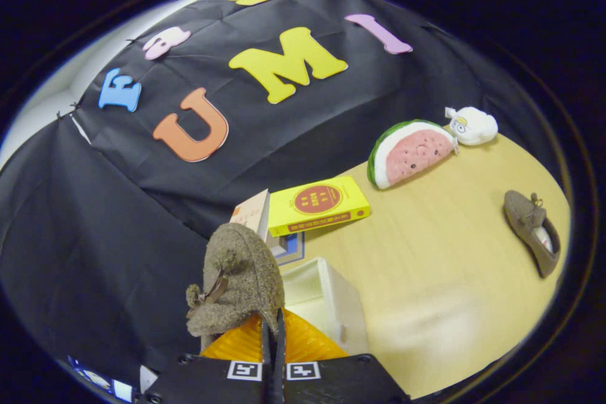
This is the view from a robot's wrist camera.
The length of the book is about 26.5 cm.
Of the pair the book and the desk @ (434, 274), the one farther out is the book.
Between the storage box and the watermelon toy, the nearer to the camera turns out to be the storage box.
